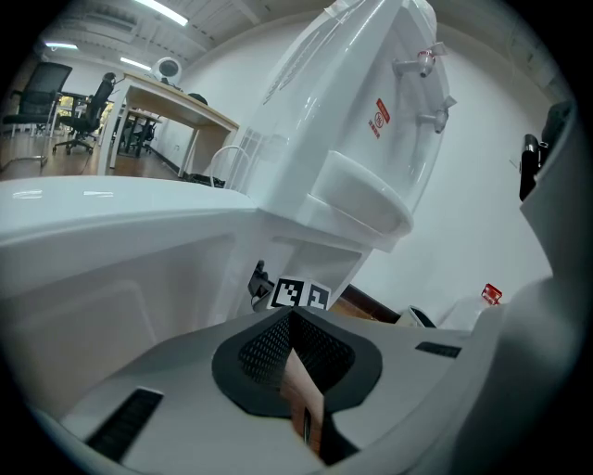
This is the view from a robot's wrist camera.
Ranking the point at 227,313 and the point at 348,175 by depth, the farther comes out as the point at 227,313.
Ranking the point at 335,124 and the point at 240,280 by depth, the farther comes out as the point at 240,280.
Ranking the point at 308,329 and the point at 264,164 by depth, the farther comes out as the point at 264,164.
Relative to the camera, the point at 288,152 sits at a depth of 83 millimeters.
